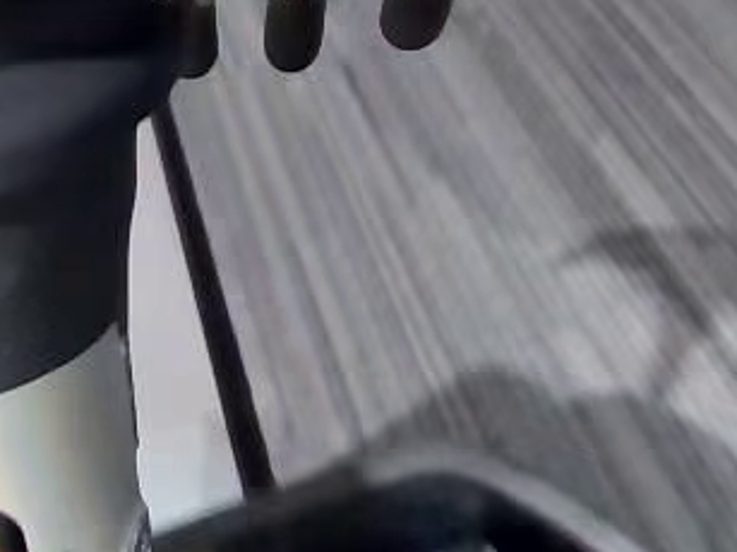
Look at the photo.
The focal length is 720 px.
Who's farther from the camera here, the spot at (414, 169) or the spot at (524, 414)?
spot at (414, 169)
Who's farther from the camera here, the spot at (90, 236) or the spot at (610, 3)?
spot at (610, 3)
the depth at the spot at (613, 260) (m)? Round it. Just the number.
0.64
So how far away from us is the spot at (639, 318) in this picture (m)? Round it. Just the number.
0.62
